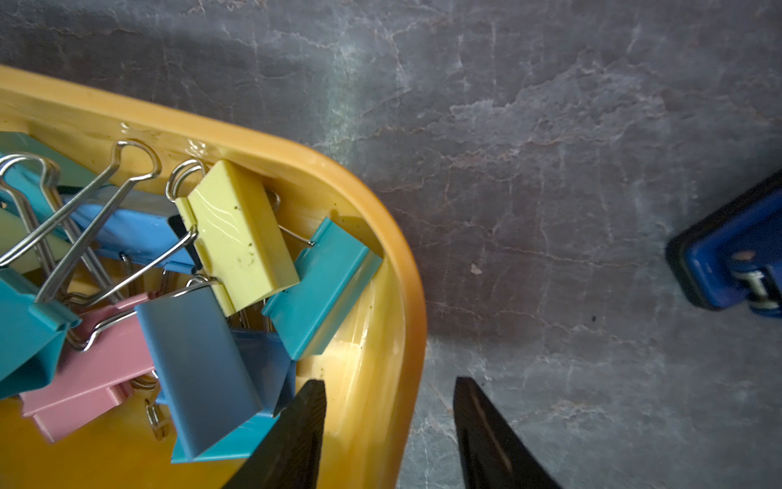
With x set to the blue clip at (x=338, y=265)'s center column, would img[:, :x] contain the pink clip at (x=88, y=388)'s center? yes
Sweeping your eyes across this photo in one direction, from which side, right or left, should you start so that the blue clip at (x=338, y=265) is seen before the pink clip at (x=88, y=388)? right
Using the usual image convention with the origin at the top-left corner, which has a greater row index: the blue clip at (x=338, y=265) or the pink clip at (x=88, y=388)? the pink clip
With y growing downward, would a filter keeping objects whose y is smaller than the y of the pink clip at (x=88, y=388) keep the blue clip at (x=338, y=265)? yes
